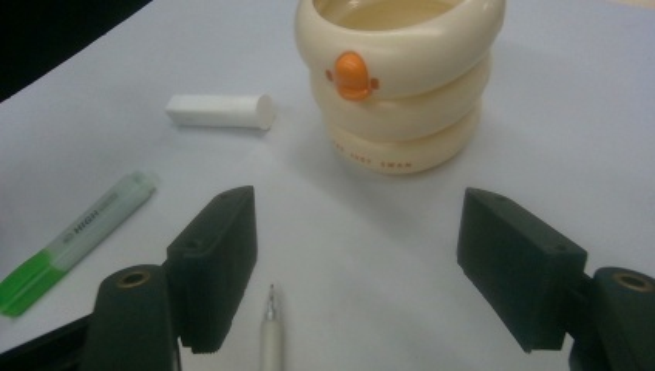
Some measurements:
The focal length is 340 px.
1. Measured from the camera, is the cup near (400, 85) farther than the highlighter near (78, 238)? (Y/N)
N.
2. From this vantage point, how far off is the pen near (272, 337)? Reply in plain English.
Roughly 7.1 inches.
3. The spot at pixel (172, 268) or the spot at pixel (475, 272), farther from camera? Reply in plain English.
the spot at pixel (475, 272)
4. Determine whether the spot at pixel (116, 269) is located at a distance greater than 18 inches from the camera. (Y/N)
N.
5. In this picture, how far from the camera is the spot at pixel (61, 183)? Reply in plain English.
Estimated at 11.1 inches.
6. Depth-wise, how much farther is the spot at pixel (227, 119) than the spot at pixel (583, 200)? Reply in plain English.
By about 3.0 inches.
